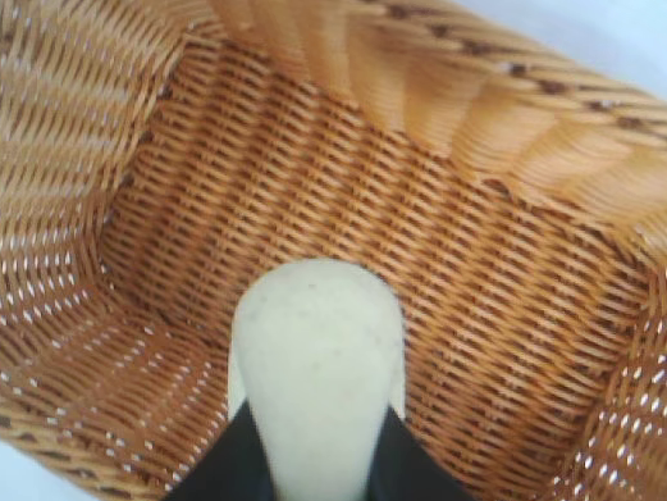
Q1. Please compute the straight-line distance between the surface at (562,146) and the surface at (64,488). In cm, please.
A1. 26.7 centimetres

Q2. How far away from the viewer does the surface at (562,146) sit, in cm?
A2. 20.6 centimetres

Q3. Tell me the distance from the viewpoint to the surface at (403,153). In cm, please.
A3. 26.4 centimetres

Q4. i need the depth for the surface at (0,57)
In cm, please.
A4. 20.9 centimetres

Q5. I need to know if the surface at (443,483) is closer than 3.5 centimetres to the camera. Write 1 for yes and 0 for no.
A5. 0

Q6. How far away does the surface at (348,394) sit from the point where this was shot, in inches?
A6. 3.4 inches

